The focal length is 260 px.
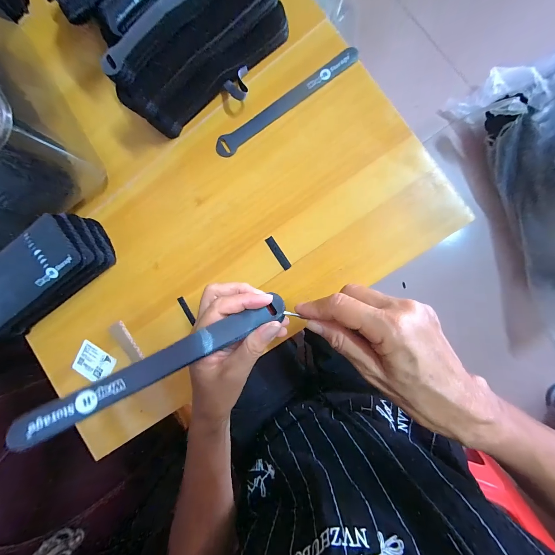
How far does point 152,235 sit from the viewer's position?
1.184 ft

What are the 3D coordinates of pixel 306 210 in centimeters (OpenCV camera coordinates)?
(3.6, -8.5, 32.8)

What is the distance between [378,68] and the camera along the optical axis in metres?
0.771

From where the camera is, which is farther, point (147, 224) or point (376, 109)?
point (147, 224)

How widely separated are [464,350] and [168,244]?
3.074ft

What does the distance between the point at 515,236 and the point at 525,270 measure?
0.092 m

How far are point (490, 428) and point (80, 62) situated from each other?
636 mm

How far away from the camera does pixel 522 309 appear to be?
71.3cm

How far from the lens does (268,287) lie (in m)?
0.330

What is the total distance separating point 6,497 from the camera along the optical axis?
1.153 feet

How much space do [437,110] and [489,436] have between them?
0.863 metres

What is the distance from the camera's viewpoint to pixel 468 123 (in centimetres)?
69.2

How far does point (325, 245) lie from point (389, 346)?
0.175m

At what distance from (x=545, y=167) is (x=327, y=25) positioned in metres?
0.598

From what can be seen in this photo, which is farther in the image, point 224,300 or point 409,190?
point 409,190

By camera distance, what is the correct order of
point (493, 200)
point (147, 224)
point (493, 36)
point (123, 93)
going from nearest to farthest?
point (123, 93), point (147, 224), point (493, 200), point (493, 36)

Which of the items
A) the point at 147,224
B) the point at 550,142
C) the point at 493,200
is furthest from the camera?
the point at 493,200

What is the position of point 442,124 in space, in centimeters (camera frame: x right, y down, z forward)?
(46.7, -43.2, 73.2)

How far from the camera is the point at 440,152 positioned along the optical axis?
2.484 feet

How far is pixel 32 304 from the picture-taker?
34.2 cm

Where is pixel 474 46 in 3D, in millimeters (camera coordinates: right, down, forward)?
(771, -903, 1012)

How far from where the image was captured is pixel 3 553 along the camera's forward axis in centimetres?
32.4

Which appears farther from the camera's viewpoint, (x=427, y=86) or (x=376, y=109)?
(x=427, y=86)
